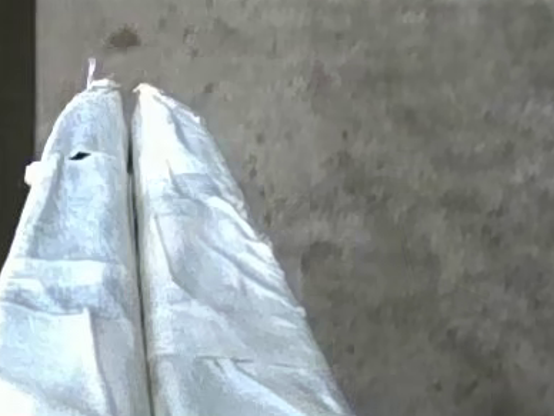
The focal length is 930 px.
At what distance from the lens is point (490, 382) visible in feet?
2.362

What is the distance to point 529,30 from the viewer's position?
2.599ft

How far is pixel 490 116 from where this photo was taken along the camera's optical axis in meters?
0.768

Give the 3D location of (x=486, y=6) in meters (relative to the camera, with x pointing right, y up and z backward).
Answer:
(0.158, 0.161, -0.789)

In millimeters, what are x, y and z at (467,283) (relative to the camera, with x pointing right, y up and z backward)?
(131, -55, -733)

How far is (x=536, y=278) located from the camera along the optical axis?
74.5 cm

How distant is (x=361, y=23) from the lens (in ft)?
2.499

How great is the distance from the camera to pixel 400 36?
76.6 centimetres

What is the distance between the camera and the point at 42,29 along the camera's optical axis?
0.699 metres

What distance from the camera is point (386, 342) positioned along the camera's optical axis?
708mm

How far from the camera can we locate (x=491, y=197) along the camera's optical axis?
2.468 feet

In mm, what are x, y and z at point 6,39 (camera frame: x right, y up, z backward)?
(-209, 131, -691)
